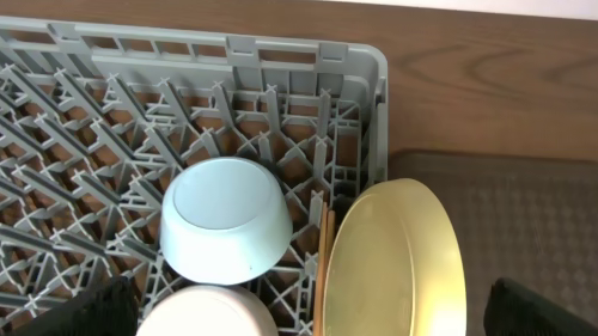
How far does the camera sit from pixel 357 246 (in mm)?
306

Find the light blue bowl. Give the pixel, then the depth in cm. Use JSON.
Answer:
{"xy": [226, 221], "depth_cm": 30.4}

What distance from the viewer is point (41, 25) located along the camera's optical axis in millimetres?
403

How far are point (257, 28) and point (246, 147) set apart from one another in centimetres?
19.3

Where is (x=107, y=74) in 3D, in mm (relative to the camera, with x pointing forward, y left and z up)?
(460, 227, 110)

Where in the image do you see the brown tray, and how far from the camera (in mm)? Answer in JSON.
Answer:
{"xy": [543, 223], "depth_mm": 415}

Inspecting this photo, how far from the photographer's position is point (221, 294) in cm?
30.3

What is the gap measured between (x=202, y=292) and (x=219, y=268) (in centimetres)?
2.2

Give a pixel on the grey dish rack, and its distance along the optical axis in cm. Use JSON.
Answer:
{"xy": [281, 67], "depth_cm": 42.9}

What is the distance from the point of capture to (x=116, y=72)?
0.455 meters

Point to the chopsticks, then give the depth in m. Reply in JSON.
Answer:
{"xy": [322, 295], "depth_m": 0.368}

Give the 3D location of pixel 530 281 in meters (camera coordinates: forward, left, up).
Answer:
(0.390, -0.236, -0.116)

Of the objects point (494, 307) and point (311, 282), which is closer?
point (494, 307)

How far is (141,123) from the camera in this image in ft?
1.473

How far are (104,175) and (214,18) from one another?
0.261 metres

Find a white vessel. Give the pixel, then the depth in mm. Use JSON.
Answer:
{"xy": [209, 333], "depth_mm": 290}

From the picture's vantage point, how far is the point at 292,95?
0.465 m

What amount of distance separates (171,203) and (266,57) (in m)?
0.198

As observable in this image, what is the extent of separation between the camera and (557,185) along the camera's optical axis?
17.09 inches

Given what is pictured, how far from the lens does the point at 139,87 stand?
47.2 cm

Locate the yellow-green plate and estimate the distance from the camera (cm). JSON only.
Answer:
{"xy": [394, 276], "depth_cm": 24.2}

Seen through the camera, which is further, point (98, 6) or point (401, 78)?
point (98, 6)

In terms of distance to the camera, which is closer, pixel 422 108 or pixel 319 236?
pixel 319 236
